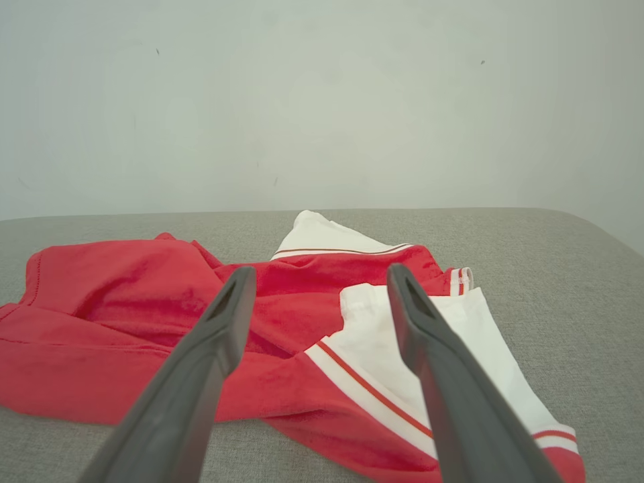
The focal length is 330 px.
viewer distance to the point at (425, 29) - 56 cm
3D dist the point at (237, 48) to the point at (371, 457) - 65 cm
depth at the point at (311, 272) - 29 cm
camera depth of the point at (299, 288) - 29 cm
